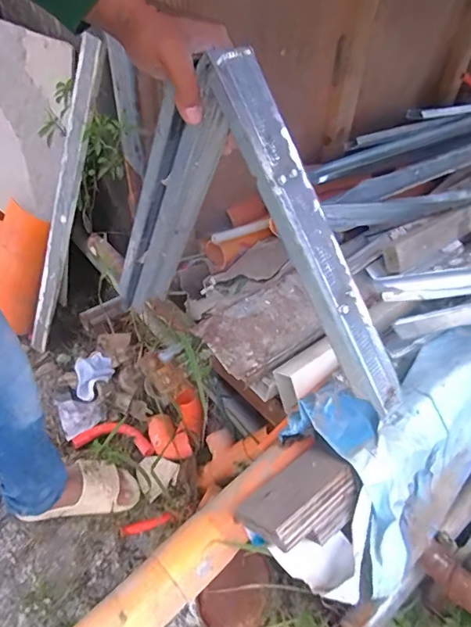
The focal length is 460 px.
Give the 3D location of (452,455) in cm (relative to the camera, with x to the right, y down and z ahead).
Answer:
(36.8, 24.1, 77.9)

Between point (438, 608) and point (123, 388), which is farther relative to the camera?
point (123, 388)

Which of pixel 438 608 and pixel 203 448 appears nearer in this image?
pixel 438 608

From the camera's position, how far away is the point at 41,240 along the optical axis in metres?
1.215

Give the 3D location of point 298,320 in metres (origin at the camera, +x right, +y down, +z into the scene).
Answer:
(0.130, 0.015, 0.947)

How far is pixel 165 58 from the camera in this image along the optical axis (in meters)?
0.397

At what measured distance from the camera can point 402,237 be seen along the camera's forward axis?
1095 millimetres

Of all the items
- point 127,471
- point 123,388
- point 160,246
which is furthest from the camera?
point 123,388

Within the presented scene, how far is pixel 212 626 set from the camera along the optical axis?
791mm

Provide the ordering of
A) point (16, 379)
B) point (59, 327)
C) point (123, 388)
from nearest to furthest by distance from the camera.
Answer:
point (16, 379) < point (123, 388) < point (59, 327)

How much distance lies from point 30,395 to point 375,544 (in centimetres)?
55.7

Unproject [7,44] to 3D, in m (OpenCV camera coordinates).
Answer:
(-0.637, -0.750, 1.284)

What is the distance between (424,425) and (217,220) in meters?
0.867

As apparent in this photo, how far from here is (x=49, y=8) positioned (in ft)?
1.423

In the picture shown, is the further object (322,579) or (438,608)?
(438,608)

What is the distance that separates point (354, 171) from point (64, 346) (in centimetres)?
98.2

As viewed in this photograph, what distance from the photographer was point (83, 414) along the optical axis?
3.917ft

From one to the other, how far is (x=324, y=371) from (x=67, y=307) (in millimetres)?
888

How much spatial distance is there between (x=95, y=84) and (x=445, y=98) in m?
1.124

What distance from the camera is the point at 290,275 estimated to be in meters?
0.988

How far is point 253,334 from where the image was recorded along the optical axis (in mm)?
889

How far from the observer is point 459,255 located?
1.074 metres

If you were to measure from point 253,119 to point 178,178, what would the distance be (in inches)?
5.13
